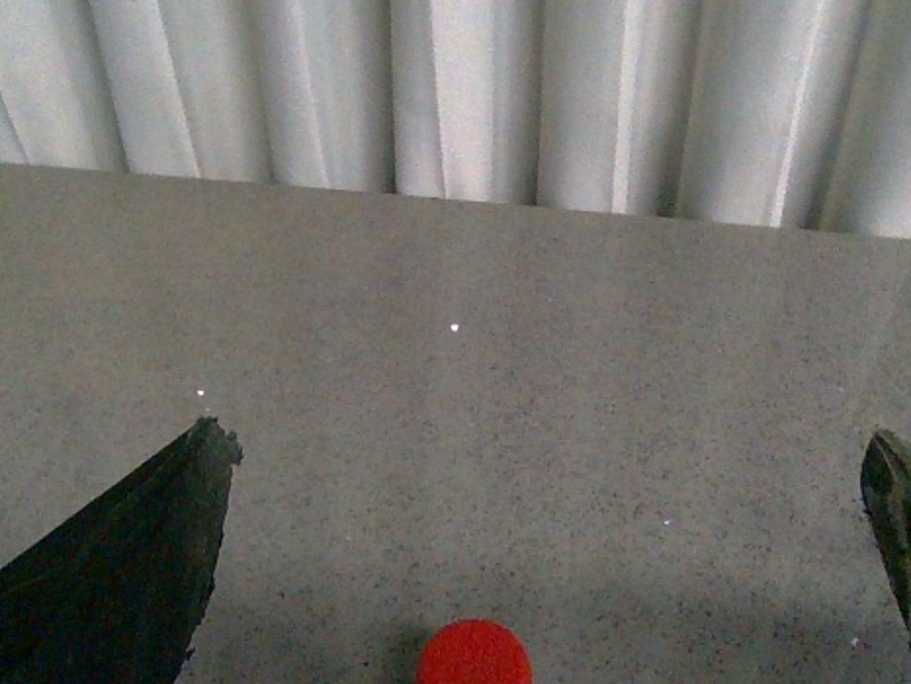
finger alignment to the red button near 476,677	Left by 0 inches; down by 7 inches
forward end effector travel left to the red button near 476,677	3 inches
